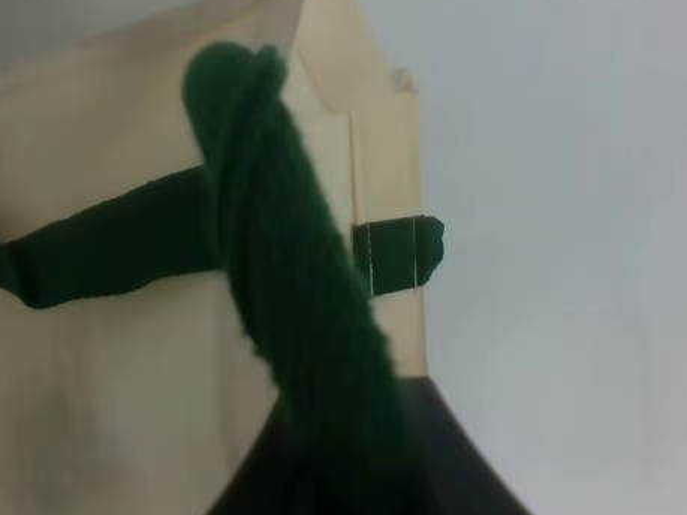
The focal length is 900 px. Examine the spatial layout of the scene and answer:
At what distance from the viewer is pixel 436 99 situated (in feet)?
1.68

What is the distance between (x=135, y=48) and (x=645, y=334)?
0.32m

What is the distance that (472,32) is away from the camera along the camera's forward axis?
52.8cm

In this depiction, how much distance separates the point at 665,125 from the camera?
554 mm

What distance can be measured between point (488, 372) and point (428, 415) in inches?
15.42

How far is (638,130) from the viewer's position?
54.7cm

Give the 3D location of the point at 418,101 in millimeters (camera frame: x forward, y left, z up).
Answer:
(504, -42, 87)

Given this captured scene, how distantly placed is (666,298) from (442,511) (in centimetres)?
47.9

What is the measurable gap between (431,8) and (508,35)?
4.9 cm

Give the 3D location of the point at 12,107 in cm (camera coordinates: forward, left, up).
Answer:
(42.9, 15.7, 7.1)

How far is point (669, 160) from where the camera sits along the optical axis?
550mm

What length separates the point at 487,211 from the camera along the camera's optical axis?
50.9 cm

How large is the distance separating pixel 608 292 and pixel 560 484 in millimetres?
110

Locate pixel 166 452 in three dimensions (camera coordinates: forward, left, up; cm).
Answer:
(40.7, 7.8, -8.7)

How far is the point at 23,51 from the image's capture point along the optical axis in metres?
0.45

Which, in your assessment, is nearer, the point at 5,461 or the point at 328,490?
the point at 328,490

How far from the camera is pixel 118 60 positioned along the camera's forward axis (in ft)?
1.42

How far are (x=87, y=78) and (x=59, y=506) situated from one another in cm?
19.7

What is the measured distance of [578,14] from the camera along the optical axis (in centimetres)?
55.0

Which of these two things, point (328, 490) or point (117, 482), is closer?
point (328, 490)

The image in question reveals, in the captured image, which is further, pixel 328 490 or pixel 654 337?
pixel 654 337
